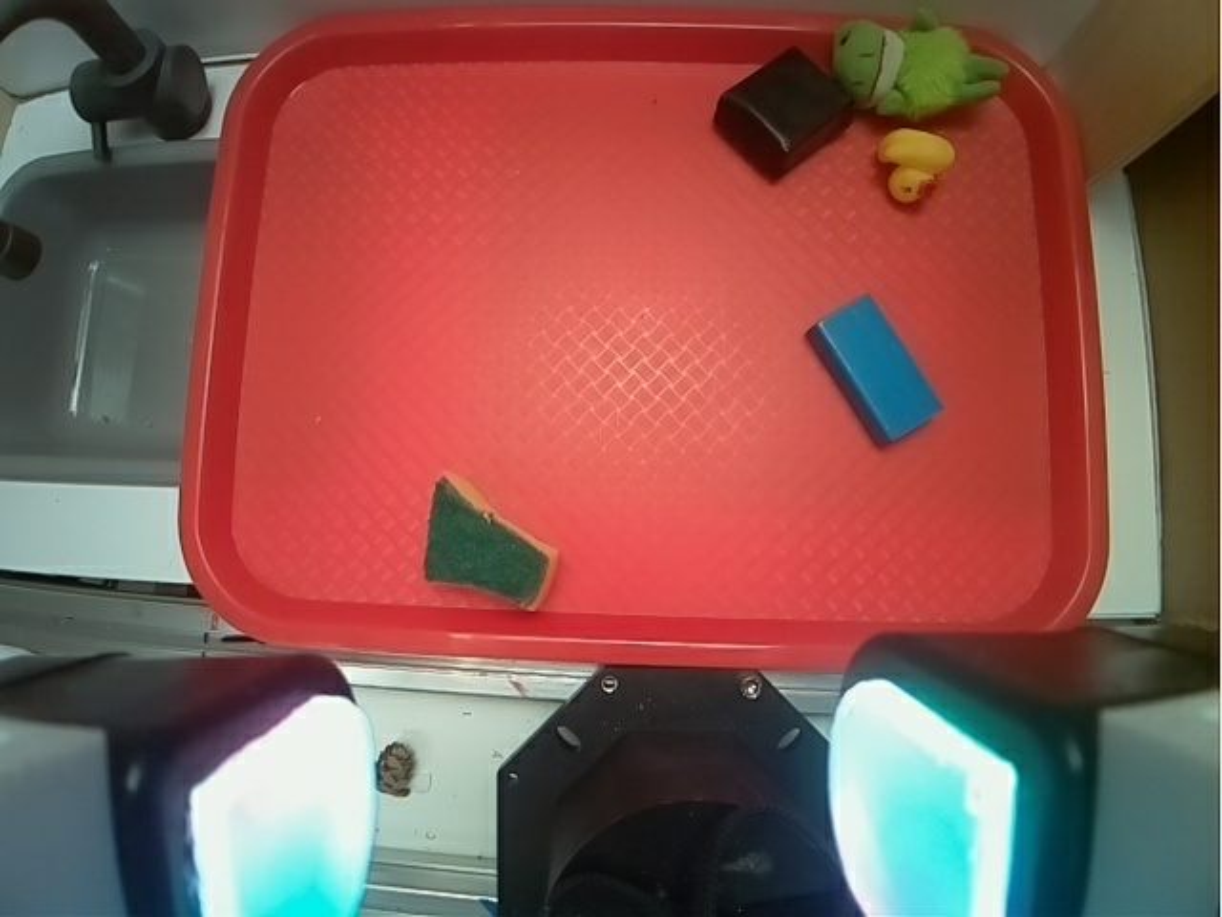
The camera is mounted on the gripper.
Operator: the depth at the plush toy in cm?
Robot: 27.0 cm
Operator: teleop here, will the black block fit between the pads at 7 cm open?
Robot: yes
Operator: what is distance of the duck to the camera
(Unit: cm)
Robot: 27.3 cm
